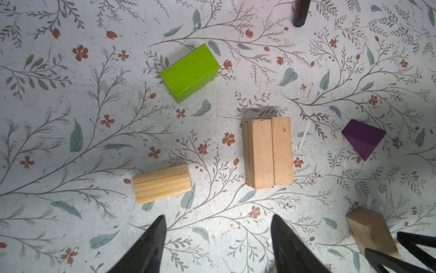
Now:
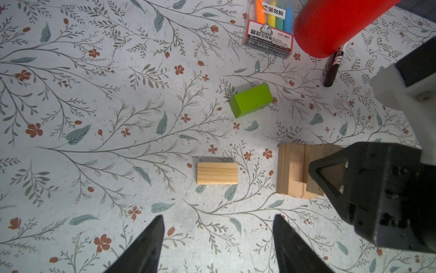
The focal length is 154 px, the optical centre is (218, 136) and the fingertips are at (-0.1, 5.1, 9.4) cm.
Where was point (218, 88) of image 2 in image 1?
[144, 66]
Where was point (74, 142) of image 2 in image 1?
out of view
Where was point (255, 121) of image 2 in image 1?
[206, 101]
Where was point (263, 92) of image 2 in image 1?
[202, 58]
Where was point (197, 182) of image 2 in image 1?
[137, 201]
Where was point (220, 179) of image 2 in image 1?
[167, 190]
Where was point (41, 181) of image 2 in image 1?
out of view
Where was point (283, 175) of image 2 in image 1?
[248, 163]
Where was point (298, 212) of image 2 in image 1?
[275, 198]
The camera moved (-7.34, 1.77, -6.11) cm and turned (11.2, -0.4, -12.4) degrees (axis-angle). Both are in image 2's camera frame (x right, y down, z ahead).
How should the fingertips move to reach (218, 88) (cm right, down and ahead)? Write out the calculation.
Same point in image 1: (144, 66)
Lens distortion: small
Corrected for the turn = (144, 66) rotated by (-11.2, 0.4, 12.4) degrees = (163, 87)
Parallax in x = 163 - 218 = -55 px
Pixels from centre = 163 - 218 = -55 px
Depth = (focal length × move right - pixels from centre × move ahead) / parallax = (154 × (-7.34) - (-55) × (-6.11)) / (-55) = (-1130.36 - 336.05) / (-55) = -1466.41 / (-55) = 26.7 cm
Right of the camera ≈ 0.0 cm
Down from the camera ≈ -7.9 cm
Offset = (right, down, depth) - fingertips = (0.0, -7.9, 26.7) - (-0.1, 5.1, 9.4) = (0.1, -13.0, 17.3) cm
Between the fingers? no
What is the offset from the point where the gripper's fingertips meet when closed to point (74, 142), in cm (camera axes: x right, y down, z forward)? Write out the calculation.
Same point in image 1: out of view, so can't triangulate
Depth by eye ≈ 20.7 cm
Right of the camera = (x - centre x) × depth / focal length = (74 - 218) × 20.7 / 154 = -19.4 cm
Down from the camera = (y - centre y) × depth / focal length = (142 - 136) × 20.7 / 154 = 0.8 cm
Offset = (right, down, depth) - fingertips = (-19.4, 0.8, 20.7) - (-0.1, 5.1, 9.4) = (-19.3, -4.3, 11.3) cm
Between the fingers? no
